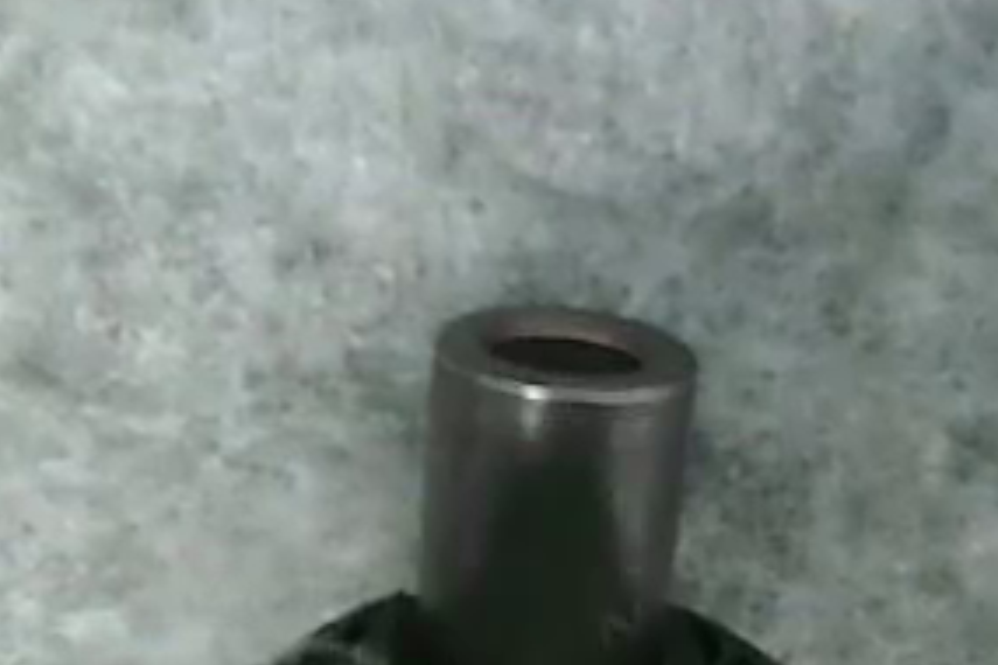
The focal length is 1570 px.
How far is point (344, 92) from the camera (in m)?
0.119
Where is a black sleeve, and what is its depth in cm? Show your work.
Position in the image: (562, 554)
Opposite edges: (422, 559), (670, 583)
Apparent span = sqrt((670 - 422)^2 + (583 - 559)^2) = 249 px
True span ≈ 1.8 cm
Depth = focal length * true span / apparent span = 1570 * 1.8 / 249 = 11.3 cm
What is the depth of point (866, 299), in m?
0.123
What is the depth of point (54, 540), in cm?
12.5
